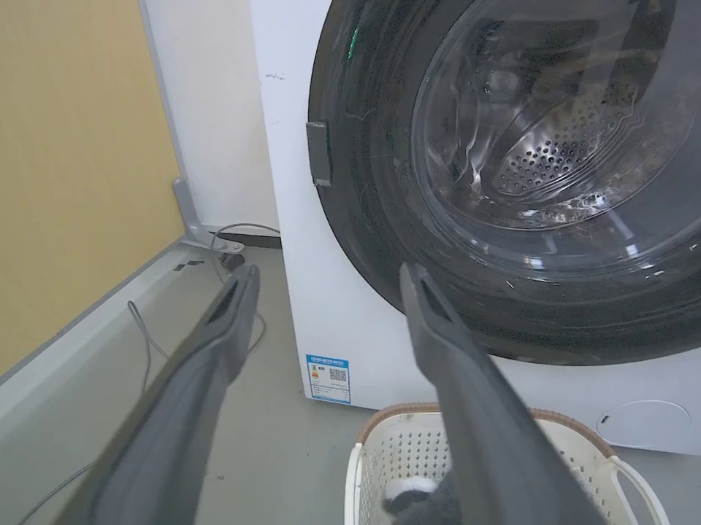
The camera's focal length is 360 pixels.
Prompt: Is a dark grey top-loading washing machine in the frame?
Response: no

Prompt: How far back from the lens is the white washing machine at (320, 314)? [millimetres] A rough figure will do.
Response: 513

Prompt: Quick check: how far is point (648, 240) from point (348, 362)? [millimetres] A rough figure will do.
Response: 407

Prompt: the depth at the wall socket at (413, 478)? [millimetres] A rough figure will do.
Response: not in frame

